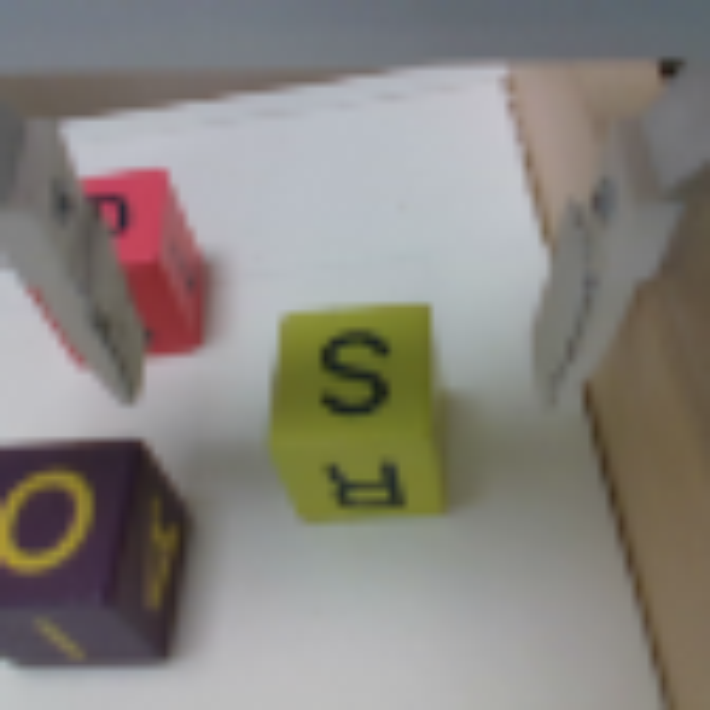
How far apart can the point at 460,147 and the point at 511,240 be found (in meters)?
0.043

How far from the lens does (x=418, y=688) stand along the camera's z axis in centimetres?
17.9

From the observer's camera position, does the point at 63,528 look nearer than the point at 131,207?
Yes

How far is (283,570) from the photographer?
0.199m

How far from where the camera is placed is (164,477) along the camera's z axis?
0.193 m

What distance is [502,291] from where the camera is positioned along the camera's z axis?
0.783ft

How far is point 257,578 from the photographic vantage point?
199 millimetres

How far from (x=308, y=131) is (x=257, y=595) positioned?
0.519 ft

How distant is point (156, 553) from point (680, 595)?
4.04 inches

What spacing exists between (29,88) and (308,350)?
20.2 centimetres

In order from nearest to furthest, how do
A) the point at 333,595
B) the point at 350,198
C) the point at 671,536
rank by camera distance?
the point at 671,536
the point at 333,595
the point at 350,198

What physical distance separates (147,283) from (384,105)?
115 mm

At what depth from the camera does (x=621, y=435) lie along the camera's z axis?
0.181 m

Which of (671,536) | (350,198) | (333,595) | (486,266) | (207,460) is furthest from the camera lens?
(350,198)

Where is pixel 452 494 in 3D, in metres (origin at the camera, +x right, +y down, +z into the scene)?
(0.020, 0.032, 0.204)

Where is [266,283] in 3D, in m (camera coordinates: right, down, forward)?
(-0.028, -0.021, 0.252)

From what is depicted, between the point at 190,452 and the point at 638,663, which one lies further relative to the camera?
the point at 190,452

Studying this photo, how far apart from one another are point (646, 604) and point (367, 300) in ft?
0.353

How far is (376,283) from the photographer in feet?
0.810

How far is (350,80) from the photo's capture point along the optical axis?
30.3cm

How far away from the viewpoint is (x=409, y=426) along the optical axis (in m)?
0.173

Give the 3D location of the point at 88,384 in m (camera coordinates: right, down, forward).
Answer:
(-0.074, 0.008, 0.239)

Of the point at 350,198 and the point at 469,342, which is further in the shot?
the point at 350,198
